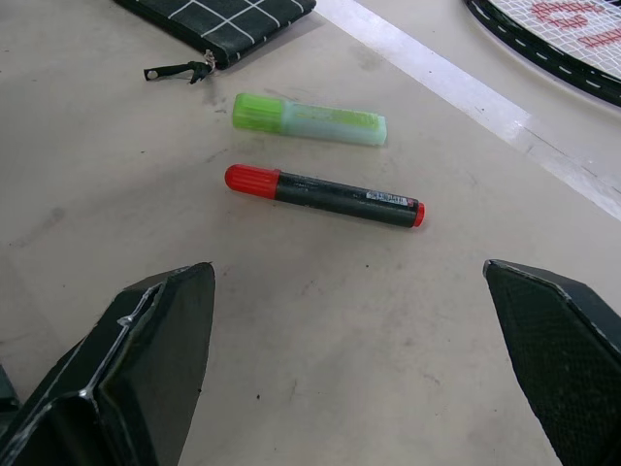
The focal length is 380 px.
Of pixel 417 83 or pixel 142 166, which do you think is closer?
pixel 142 166

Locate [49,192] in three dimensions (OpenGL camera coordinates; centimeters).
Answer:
(-13.2, 2.1, -19.6)

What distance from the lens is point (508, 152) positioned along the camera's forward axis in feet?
0.880

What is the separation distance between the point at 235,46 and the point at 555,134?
24.8 centimetres

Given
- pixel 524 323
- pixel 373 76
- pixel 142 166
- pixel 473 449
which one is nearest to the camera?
pixel 524 323

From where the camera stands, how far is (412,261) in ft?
0.672

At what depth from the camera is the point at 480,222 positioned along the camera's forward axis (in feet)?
0.745

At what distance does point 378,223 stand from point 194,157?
0.366 ft

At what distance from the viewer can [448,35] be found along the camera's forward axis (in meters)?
0.348

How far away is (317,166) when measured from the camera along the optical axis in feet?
0.761

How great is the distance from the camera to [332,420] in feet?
0.507

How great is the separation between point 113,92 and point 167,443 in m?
0.230

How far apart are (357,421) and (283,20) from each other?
0.284 meters

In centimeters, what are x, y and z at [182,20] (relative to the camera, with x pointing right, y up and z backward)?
(-8.7, 15.1, -27.1)

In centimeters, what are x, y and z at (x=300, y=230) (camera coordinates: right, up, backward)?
(-0.3, 0.1, -20.4)

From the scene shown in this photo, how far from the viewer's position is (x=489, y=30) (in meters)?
0.367

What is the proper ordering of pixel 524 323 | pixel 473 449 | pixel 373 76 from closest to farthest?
pixel 524 323 → pixel 473 449 → pixel 373 76

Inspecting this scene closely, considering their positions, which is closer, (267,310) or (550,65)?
(267,310)

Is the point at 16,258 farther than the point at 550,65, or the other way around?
the point at 550,65

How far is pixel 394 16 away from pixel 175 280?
1.194 ft

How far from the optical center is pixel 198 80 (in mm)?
253

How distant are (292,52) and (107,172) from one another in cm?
16.2

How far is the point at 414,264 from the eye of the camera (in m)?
0.204
